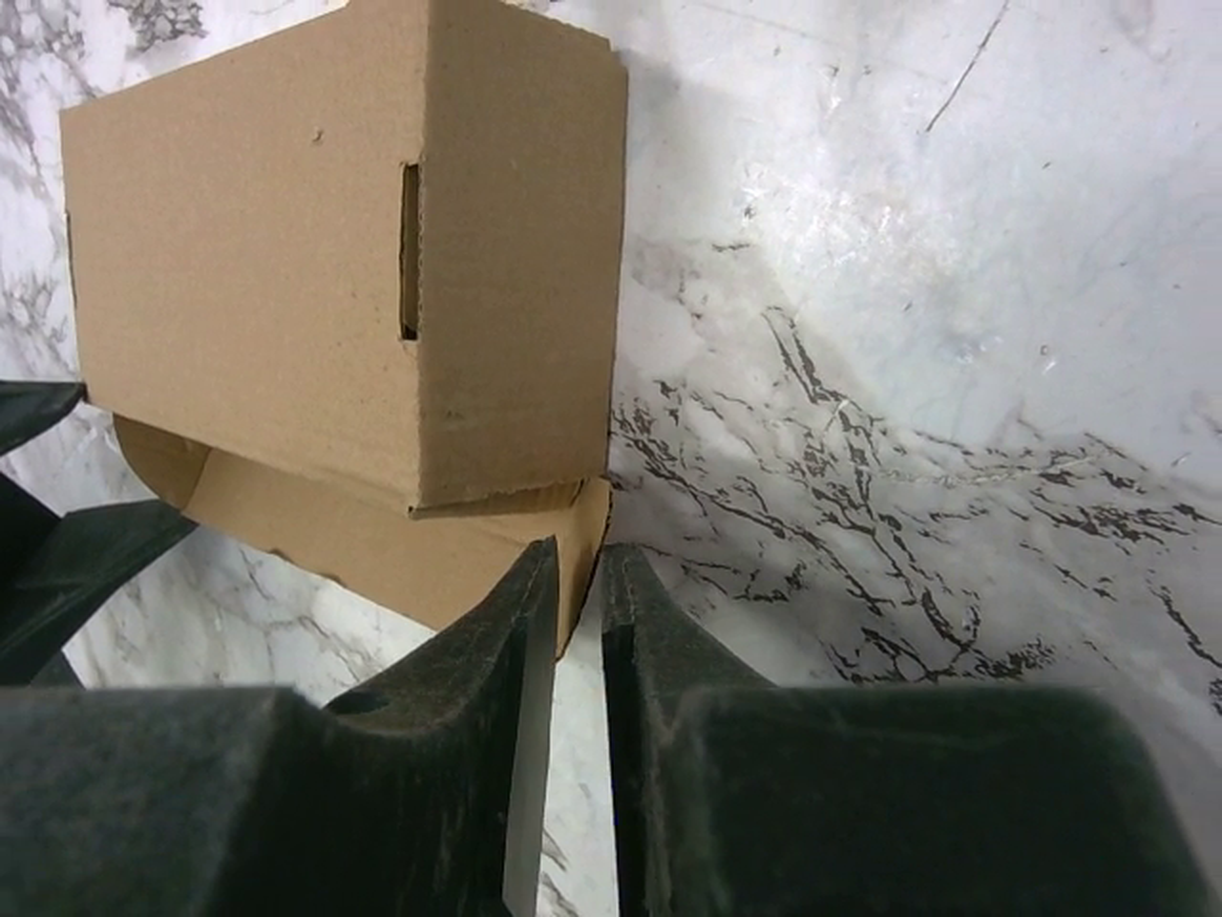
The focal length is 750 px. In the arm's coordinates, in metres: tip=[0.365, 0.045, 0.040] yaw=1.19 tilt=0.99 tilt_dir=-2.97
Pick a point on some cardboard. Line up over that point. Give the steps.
Cardboard: at (346, 228)
Spot straight below the gripper: (656, 534)
Gap right in the picture ≈ -0.029 m
Gap up in the picture ≈ 0.063 m
Picture right, in the arm's axes = (cos(yaw), sin(yaw)) = (cos(1.19), sin(1.19)) = (0.372, 0.928)
Picture up, in the arm's axes = (-sin(yaw), cos(yaw)) = (-0.928, 0.372)
Move = gap right × picture right + gap up × picture up = -0.029 × (0.372, 0.928) + 0.063 × (-0.928, 0.372) = (-0.069, -0.003) m
New position = tip + move = (0.365, 0.045) + (-0.069, -0.003) = (0.296, 0.042) m
Distance to move = √((-0.069)² + (-0.003)²) = 0.069 m
Lined up before moving (within 0.02 m)? 0.069 ≥ 0.02, so no
